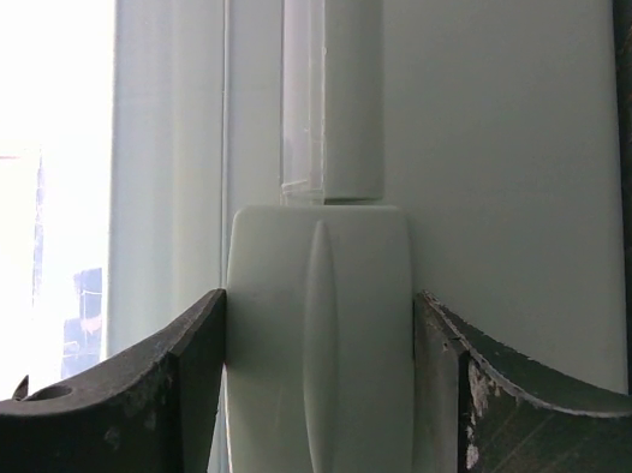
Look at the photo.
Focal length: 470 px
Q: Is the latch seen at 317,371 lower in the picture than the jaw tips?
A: yes
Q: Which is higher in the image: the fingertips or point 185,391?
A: the fingertips
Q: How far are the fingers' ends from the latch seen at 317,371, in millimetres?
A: 22
